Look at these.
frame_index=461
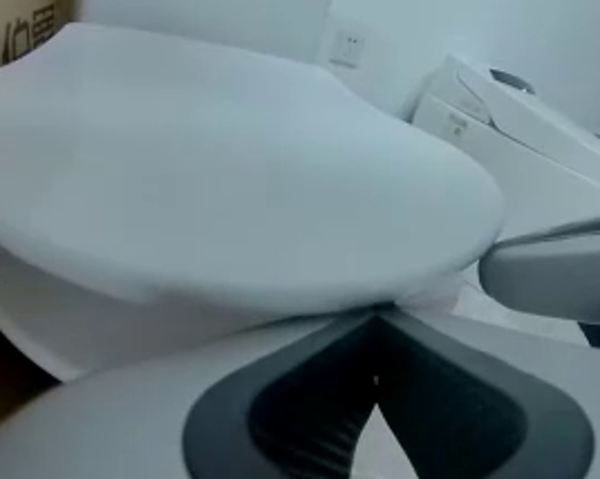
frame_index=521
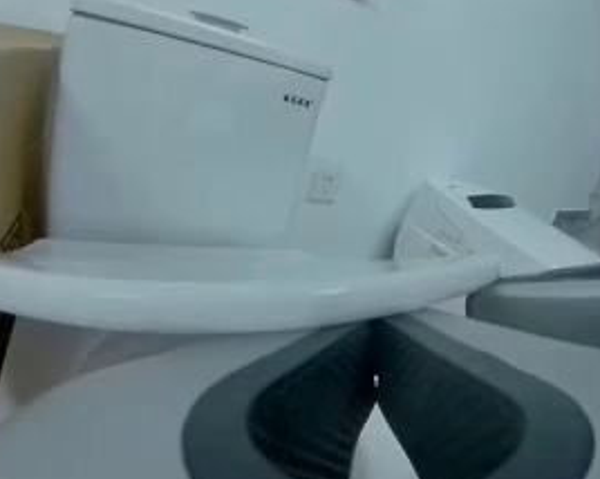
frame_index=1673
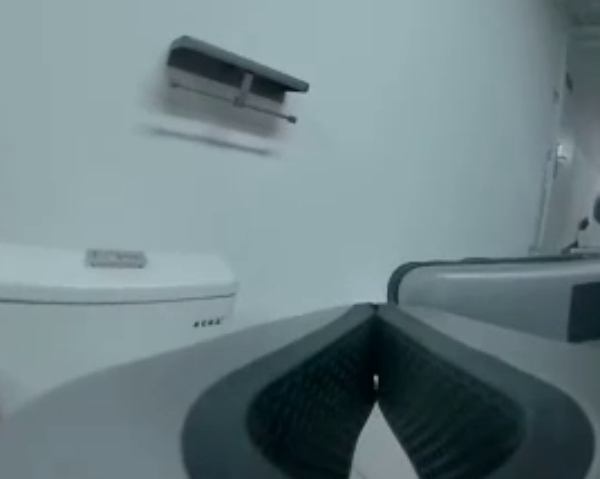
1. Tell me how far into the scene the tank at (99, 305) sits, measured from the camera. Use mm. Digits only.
433
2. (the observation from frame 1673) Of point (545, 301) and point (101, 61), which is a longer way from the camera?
point (101, 61)
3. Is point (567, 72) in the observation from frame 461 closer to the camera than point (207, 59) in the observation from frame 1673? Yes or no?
No.
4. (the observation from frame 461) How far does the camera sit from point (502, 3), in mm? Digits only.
776
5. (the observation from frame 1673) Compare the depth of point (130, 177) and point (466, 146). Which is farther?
point (466, 146)
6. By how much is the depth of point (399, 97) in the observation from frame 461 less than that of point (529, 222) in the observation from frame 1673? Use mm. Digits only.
1223
